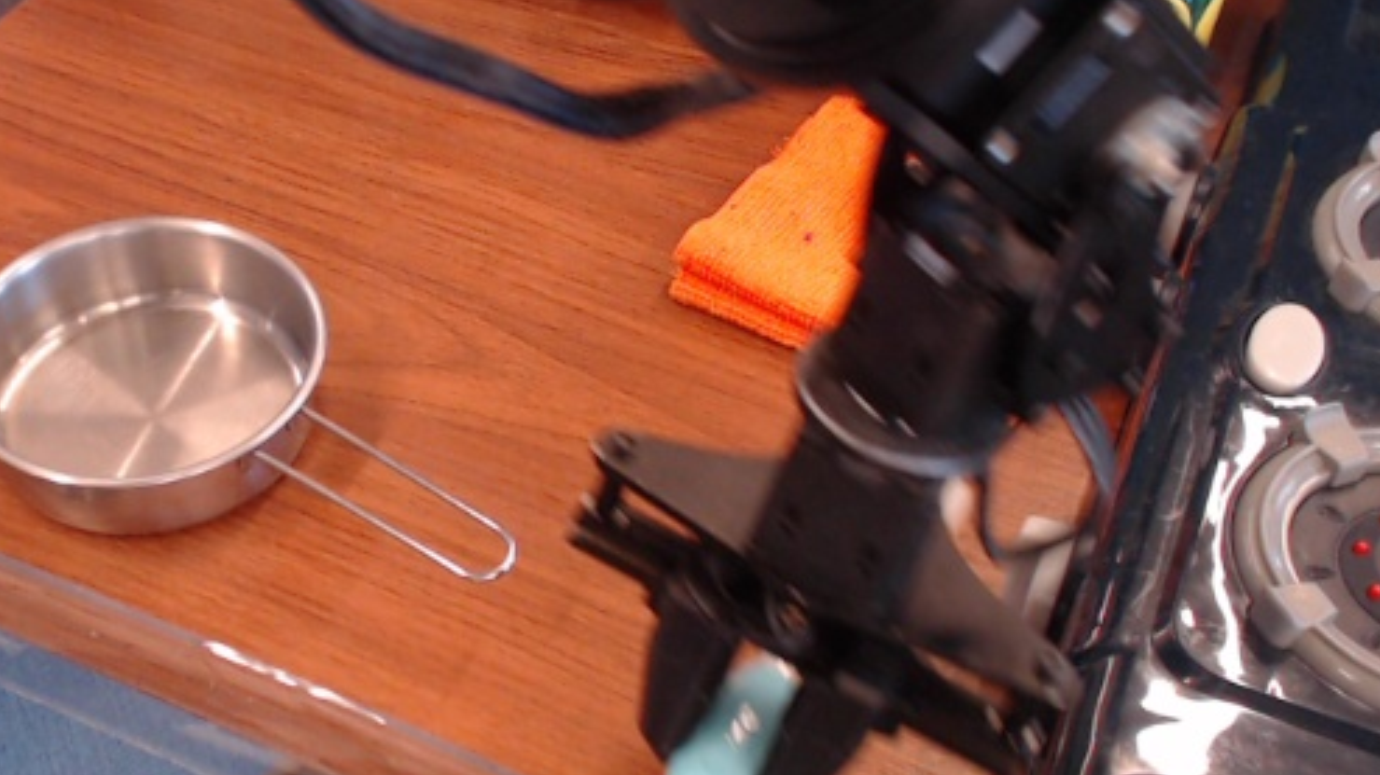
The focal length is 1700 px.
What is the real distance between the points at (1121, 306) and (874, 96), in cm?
8.2
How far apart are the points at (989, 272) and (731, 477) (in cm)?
8.5
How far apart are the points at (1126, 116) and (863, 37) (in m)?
0.066
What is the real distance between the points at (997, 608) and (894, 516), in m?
0.042
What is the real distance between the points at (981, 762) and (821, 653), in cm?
3.7
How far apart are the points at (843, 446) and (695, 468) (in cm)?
5.4
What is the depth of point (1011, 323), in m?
0.278
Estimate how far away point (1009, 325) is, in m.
0.278
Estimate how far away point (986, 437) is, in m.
0.301
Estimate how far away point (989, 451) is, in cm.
29.8
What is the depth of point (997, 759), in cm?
33.3
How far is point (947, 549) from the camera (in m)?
0.344
